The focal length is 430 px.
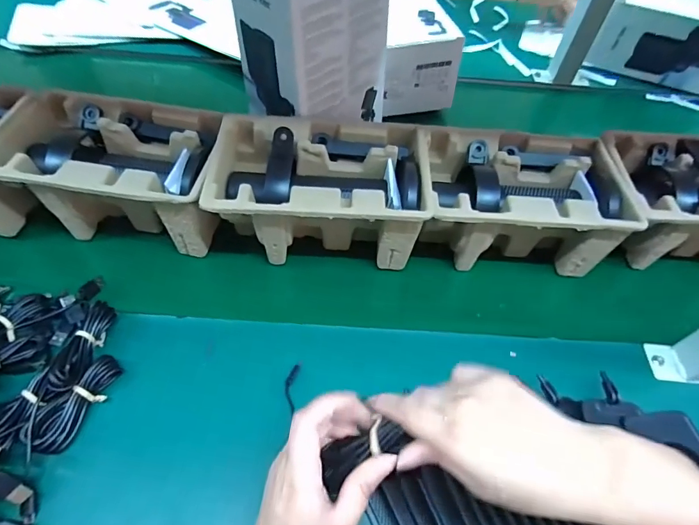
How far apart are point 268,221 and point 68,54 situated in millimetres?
634

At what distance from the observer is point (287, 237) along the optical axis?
45.6 cm

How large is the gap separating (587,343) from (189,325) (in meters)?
0.430

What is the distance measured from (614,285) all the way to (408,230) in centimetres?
34.1

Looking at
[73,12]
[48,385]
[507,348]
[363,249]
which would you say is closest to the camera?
[48,385]

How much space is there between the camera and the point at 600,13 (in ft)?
2.214

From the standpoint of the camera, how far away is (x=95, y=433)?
37.5 cm

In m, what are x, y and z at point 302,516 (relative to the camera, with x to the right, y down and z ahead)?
(-0.028, 0.151, 0.256)

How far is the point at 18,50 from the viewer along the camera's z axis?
2.451 ft

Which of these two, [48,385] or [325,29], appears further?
[325,29]

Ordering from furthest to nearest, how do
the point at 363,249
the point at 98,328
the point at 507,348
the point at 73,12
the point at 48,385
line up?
the point at 73,12 > the point at 363,249 > the point at 507,348 > the point at 98,328 > the point at 48,385

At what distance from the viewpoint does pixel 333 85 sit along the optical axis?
505 mm

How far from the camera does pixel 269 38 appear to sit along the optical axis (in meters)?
0.461

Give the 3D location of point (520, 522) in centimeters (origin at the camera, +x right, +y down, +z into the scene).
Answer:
(13.0, 19.7, 32.6)

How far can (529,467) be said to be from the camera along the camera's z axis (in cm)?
24.6

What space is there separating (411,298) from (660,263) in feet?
1.113

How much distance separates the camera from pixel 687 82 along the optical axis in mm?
777

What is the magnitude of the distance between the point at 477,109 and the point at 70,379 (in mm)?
782

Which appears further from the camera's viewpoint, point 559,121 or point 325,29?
point 559,121

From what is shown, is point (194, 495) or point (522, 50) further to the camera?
point (522, 50)

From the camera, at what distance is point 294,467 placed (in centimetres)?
26.3

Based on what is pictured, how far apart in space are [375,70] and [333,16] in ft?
0.350

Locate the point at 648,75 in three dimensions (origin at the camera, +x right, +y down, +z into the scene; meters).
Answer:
(0.548, -0.344, 0.788)
